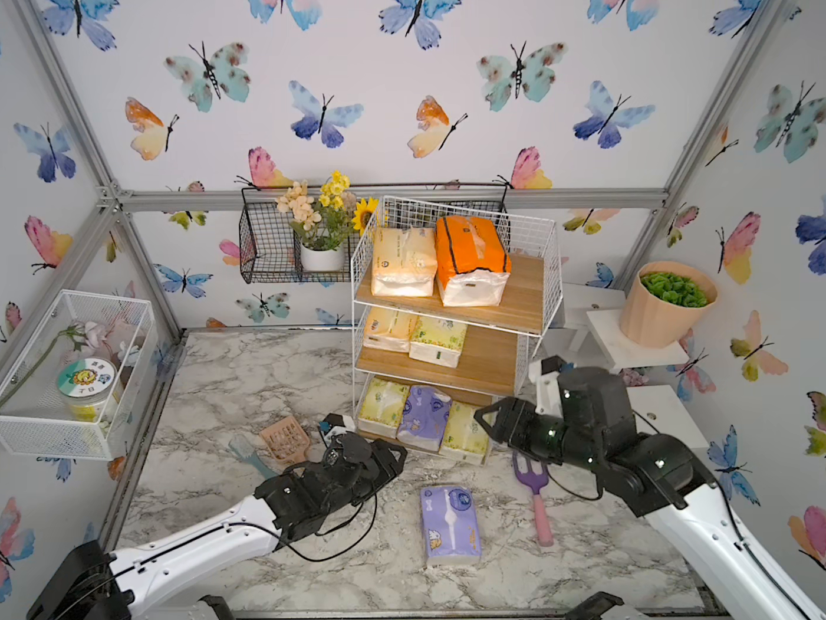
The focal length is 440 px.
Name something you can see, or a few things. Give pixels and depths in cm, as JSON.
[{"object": "orange tissue pack", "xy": [472, 265], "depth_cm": 65.6}, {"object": "yellow green tissue pack", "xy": [432, 340], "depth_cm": 80.0}, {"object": "round green lidded jar", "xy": [84, 384], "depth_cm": 65.8}, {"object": "artificial pink rose stem", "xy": [88, 335], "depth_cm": 76.5}, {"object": "white pot with flowers", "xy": [328, 215], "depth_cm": 86.7}, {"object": "pink pot green plant", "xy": [665, 302], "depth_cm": 78.8}]
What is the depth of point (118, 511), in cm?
95.9
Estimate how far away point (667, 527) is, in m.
0.45
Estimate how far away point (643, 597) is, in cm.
80.3
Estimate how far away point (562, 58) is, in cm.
77.7
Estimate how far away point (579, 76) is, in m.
0.80
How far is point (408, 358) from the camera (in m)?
0.84
